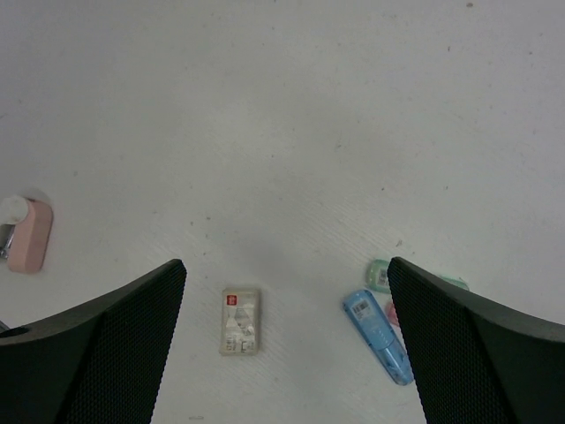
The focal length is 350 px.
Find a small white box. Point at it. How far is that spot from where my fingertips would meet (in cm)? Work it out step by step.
Where the fingertips would meet: pixel (286, 259), depth ≈ 14.9 cm
Small white box: pixel (240, 306), depth ≈ 28.9 cm
Forward = object depth - fingertip depth = 28.9 - 14.9 = 14.0 cm
Right of the fingertips ≈ -3.9 cm
Down from the fingertips ≈ 5.6 cm
Straight-line distance = √(forward² + right² + down²) = √(14.0² + (-3.9)² + 5.6²) = 15.6 cm
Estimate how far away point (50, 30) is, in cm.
33.5
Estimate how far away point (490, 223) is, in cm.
30.0
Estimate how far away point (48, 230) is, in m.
0.313
